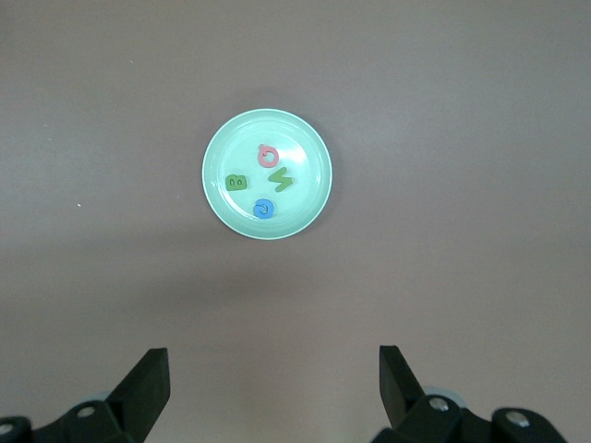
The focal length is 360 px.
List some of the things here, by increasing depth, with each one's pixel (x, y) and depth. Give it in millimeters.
pink letter: [264, 149]; 559 mm
light green plate: [267, 173]; 566 mm

